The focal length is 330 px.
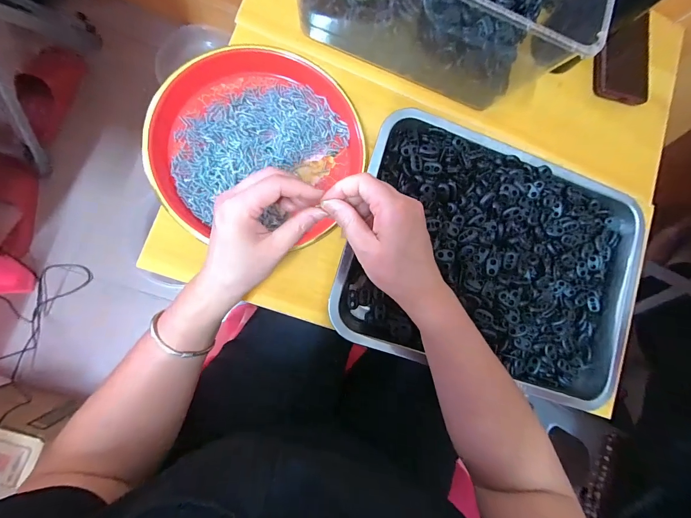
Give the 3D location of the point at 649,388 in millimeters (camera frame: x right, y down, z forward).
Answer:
(704, 300, 763)

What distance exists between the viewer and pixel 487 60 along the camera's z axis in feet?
1.267

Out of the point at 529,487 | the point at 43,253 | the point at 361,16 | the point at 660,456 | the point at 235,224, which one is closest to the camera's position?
the point at 235,224

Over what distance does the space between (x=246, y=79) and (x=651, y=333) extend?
1.055 m

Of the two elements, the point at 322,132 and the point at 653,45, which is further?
the point at 653,45

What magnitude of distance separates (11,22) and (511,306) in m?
1.292

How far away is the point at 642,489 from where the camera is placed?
70.6 centimetres

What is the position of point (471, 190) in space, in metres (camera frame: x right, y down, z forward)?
(0.143, -0.077, 0.372)

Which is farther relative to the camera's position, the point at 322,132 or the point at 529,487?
the point at 322,132

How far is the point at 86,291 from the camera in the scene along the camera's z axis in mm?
794

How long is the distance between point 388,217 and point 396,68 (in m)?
0.263

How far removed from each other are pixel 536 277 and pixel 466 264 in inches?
3.52

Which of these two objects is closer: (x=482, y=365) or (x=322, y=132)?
(x=482, y=365)

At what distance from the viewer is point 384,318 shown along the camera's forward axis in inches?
14.37

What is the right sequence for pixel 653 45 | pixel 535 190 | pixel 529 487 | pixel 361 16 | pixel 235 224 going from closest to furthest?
1. pixel 235 224
2. pixel 529 487
3. pixel 361 16
4. pixel 535 190
5. pixel 653 45

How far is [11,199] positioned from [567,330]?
113.0cm

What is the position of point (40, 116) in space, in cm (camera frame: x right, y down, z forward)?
(-76.0, -35.5, 81.9)

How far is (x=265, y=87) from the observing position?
1.243ft

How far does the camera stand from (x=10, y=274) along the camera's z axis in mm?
732

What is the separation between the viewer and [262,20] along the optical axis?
1.313ft

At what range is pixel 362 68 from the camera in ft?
1.388

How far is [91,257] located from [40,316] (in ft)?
0.533

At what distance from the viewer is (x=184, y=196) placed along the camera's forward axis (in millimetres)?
345
